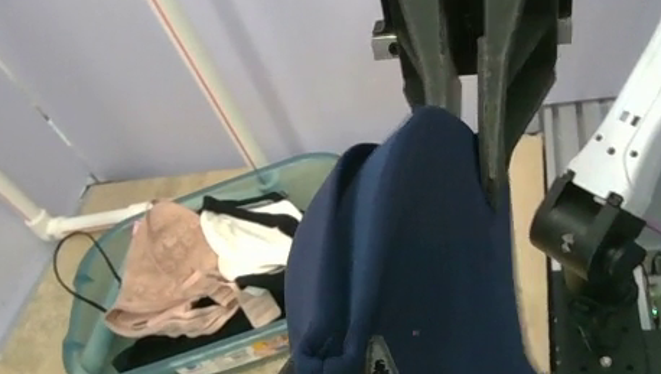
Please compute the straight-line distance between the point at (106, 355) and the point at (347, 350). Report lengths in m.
0.66 meters.
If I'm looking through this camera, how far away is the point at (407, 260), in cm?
13 centimeters.
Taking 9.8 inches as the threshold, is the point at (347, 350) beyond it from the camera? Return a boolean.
False
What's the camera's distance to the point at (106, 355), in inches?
27 inches.
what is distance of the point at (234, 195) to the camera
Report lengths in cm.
79 centimeters.
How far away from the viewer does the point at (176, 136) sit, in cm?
98 centimeters.
